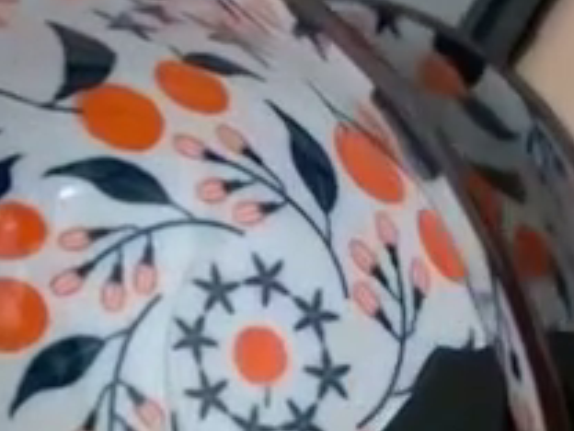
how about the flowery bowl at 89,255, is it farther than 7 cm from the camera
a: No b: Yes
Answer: b
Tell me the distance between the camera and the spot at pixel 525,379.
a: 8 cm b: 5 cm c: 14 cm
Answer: a
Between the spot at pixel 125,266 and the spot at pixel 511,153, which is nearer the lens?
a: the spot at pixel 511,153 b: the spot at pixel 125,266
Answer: a
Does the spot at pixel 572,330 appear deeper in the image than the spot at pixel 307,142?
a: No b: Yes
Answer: a
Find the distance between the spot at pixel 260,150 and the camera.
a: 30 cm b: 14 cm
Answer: b
